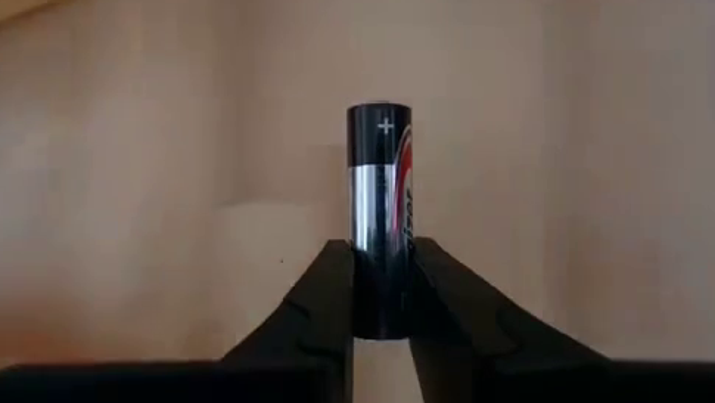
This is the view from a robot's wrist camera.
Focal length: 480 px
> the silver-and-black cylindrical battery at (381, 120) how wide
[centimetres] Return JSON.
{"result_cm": 1.2}
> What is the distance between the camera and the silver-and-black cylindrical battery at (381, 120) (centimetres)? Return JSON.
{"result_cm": 9.6}
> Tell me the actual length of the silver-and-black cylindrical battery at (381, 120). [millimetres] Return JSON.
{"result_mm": 47}
